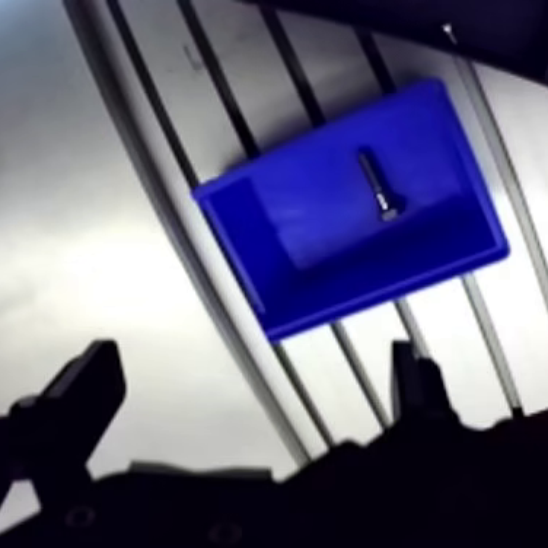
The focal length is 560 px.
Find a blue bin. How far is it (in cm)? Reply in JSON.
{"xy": [325, 261], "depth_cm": 38.4}
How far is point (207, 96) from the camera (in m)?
0.354
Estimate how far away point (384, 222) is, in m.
0.367
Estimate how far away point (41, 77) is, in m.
0.349
